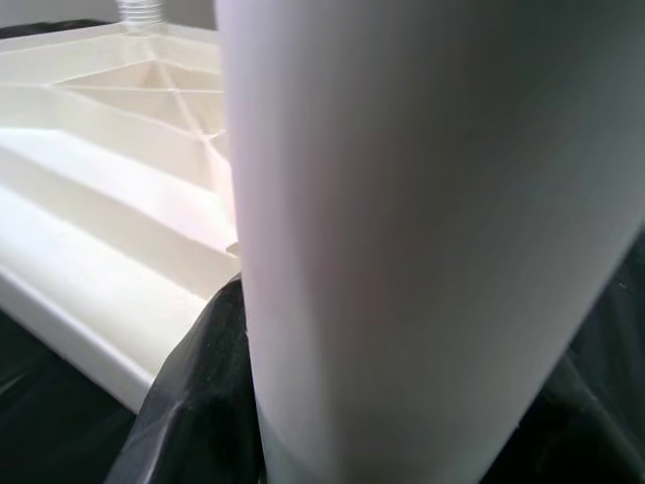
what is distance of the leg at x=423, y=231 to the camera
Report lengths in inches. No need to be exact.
Approximately 2 in

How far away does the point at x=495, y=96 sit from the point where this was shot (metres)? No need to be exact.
Approximately 0.04 m

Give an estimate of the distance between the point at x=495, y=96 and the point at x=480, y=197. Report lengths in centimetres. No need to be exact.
Approximately 1 cm

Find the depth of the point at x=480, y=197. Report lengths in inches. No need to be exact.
Approximately 2 in

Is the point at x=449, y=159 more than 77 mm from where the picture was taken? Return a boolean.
False

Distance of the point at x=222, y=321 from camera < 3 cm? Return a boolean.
False

